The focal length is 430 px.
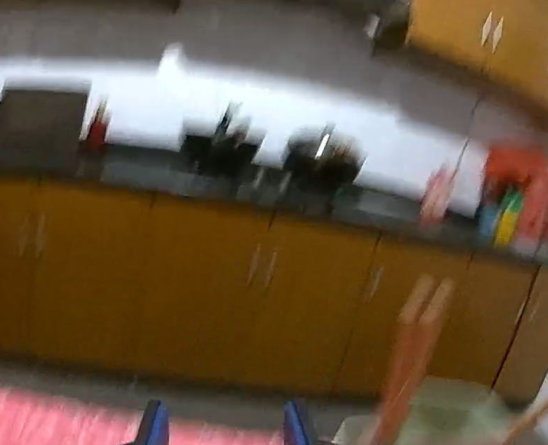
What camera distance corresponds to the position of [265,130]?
1.898 metres

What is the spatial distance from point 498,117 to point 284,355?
170.7 cm

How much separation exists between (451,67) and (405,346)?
190.5 cm

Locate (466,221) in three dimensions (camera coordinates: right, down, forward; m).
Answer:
(1.010, -0.042, 2.115)

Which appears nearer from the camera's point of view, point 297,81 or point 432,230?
point 432,230

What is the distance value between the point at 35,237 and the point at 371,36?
1677 millimetres

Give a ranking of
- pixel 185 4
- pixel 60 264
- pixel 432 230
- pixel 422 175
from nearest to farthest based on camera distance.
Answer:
1. pixel 60 264
2. pixel 432 230
3. pixel 185 4
4. pixel 422 175

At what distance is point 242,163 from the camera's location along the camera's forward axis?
1.583 m

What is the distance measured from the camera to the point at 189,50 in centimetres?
178.0

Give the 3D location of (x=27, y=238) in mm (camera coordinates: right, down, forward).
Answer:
(-801, 26, 1251)

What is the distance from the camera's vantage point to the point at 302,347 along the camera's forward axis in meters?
1.499

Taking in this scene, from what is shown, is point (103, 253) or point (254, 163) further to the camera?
point (254, 163)

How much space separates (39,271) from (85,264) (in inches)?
6.57

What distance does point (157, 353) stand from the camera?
55.63 inches

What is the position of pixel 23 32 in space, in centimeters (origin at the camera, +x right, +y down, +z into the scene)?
(-109.9, -94.5, 162.2)

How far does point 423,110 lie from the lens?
2005 mm

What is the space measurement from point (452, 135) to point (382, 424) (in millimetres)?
2096

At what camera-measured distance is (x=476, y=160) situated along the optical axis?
2.101 metres

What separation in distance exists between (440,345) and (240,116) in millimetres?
1276

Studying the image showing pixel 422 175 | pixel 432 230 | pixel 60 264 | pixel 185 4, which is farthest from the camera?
pixel 422 175

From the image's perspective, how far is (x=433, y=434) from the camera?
0.301 m

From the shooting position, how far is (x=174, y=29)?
5.747ft

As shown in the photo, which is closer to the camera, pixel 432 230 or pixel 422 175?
pixel 432 230
